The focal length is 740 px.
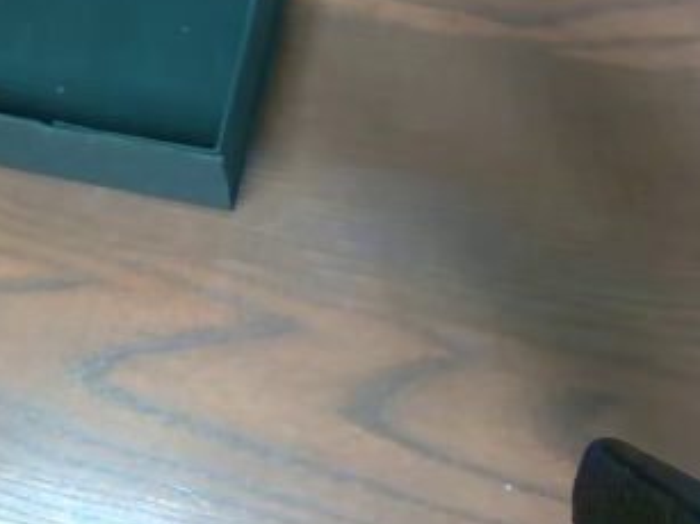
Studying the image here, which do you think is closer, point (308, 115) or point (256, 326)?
point (256, 326)

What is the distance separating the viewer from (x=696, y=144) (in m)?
0.430

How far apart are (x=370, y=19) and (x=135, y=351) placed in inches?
9.06

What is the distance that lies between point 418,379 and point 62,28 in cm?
28.1

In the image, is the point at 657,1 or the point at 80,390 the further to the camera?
the point at 657,1

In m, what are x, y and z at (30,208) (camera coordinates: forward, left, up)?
(0.381, 0.174, 0.029)

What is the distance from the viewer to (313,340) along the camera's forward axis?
382 millimetres

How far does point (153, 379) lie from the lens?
0.368 metres

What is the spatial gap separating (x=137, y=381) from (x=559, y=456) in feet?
0.680

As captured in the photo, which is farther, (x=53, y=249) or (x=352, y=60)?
(x=352, y=60)

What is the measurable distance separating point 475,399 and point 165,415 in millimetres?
153

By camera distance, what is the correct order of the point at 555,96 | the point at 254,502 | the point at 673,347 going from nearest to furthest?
the point at 254,502, the point at 673,347, the point at 555,96

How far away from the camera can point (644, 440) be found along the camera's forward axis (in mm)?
389

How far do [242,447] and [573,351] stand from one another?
170 mm

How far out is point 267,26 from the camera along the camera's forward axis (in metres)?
0.392

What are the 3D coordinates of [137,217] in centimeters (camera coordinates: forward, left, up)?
(38.7, 11.4, 2.4)

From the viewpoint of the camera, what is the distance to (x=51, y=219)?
1.249 ft

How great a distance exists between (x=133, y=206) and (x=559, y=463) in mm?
248

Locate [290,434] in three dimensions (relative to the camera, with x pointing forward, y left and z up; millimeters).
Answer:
(369, 30, -85)

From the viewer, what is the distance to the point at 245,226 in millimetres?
392

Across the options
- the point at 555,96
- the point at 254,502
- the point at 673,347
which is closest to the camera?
the point at 254,502

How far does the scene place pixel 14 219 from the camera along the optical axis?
379 millimetres

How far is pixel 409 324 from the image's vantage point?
38.9cm
